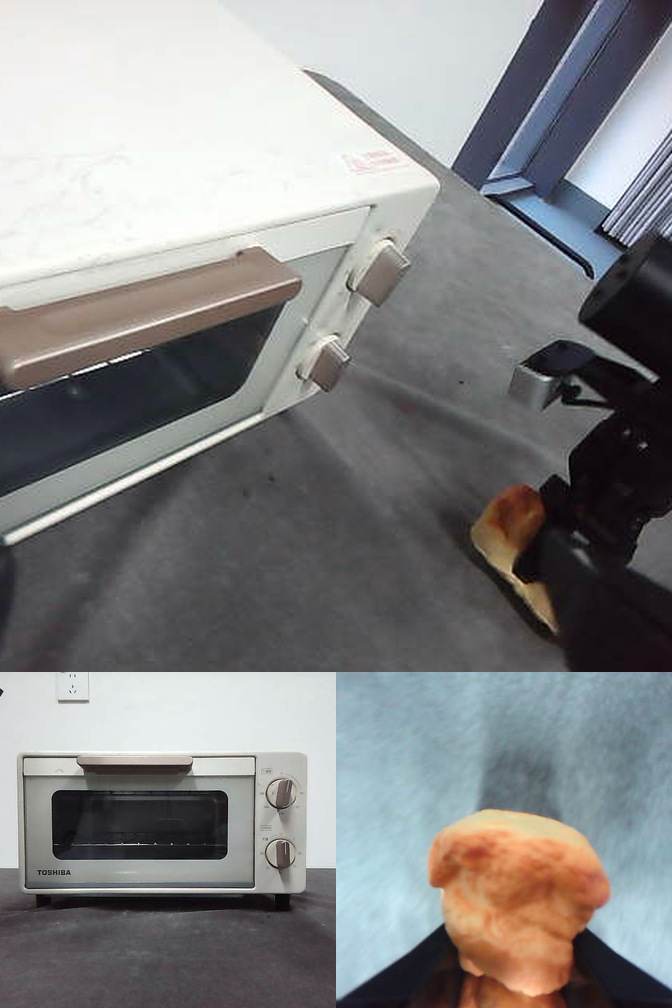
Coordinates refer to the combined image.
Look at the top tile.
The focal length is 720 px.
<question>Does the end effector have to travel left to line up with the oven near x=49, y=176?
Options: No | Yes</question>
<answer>Yes</answer>
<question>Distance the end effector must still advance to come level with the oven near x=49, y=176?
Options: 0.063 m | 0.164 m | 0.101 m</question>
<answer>0.164 m</answer>
